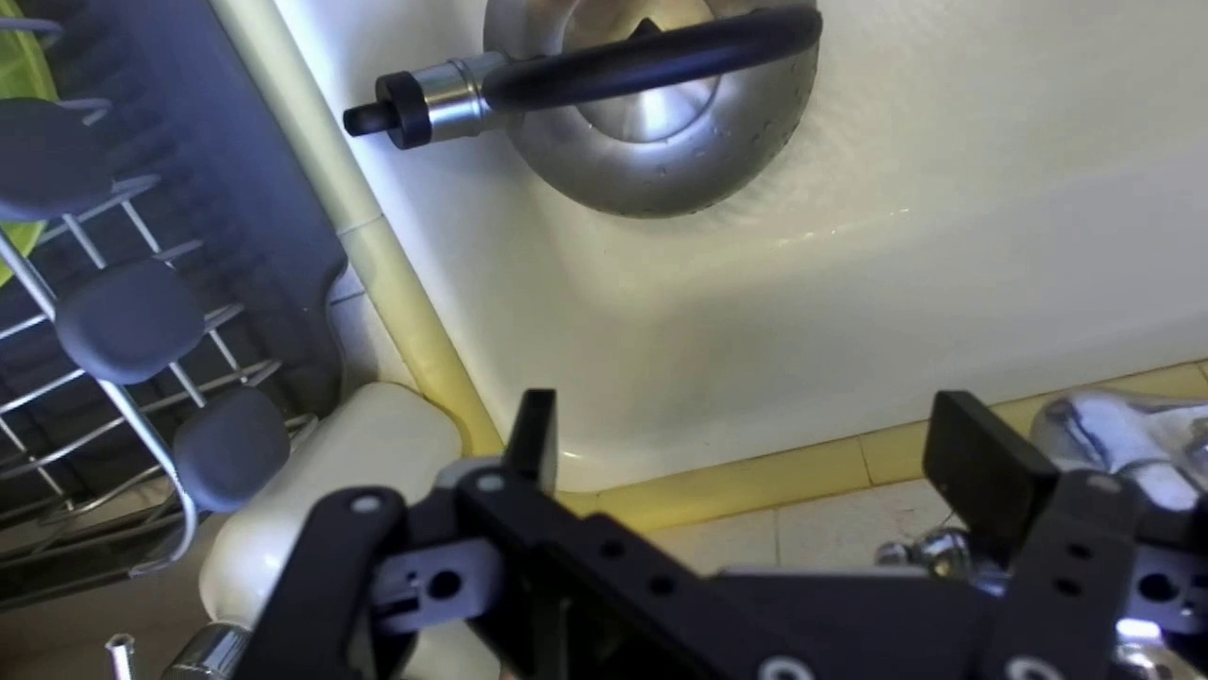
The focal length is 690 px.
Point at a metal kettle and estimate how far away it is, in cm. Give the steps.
Position in the image: (668, 143)
Edge pixels: (353, 108), (803, 108)
Size in pixels = 803 - 353 = 450 px
Physical size ≈ 22.6 cm
Distance = focal length * physical size / size in pixels = 690 * 22.6 / 450 = 34.7 cm
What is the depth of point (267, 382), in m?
0.329
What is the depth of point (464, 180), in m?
0.406
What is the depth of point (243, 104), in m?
0.310
